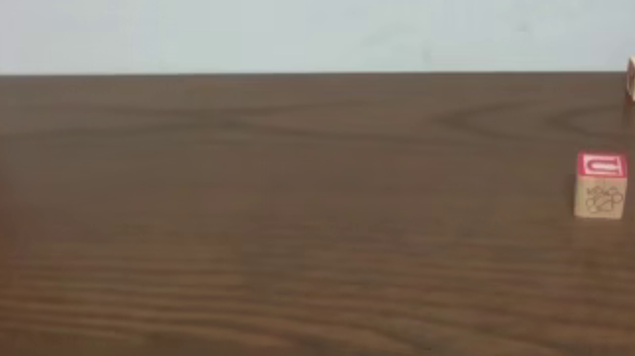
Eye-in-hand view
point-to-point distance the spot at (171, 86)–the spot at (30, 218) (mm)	216
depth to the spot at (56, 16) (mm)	672
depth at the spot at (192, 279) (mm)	393
